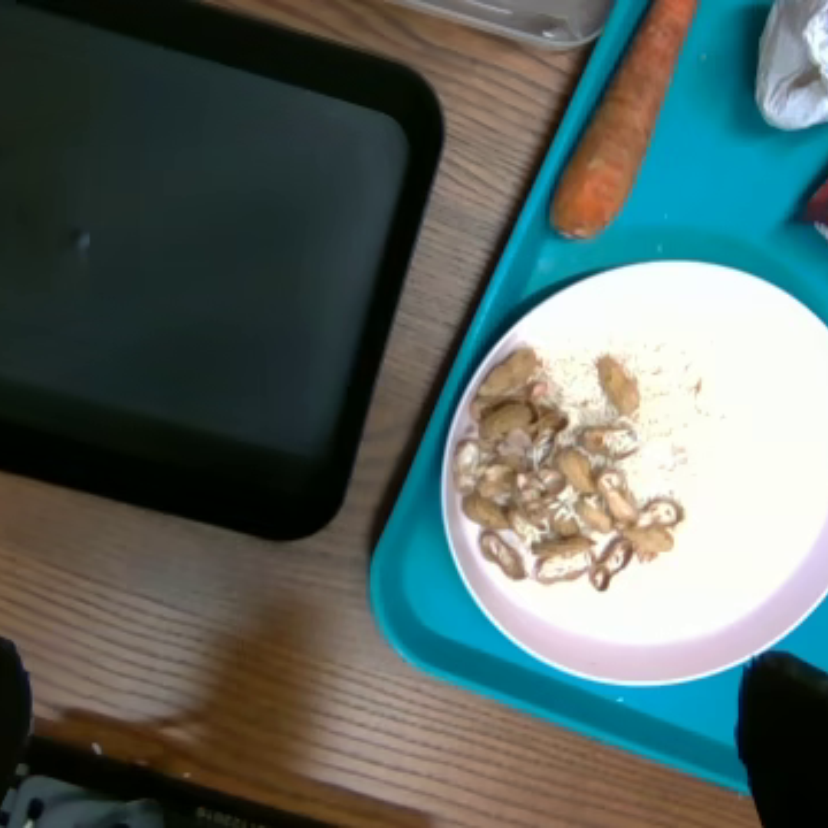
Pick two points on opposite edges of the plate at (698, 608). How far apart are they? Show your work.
Physical span ~ 19.0 cm
Opposite edges: (658, 263), (658, 684)
Span in the image = 684 - 263 = 421 px
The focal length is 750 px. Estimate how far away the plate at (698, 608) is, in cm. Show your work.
Distance from the camera = focal length * physical span / span in the image = 750 * 19.0 / 421 = 33.8 cm
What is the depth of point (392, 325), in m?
0.306
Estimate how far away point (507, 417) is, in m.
0.315
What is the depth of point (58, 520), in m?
0.330
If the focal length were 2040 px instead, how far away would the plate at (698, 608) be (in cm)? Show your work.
Distance from the camera = focal length * physical span / span in the image = 2040 * 19.0 / 421 = 92.1 cm
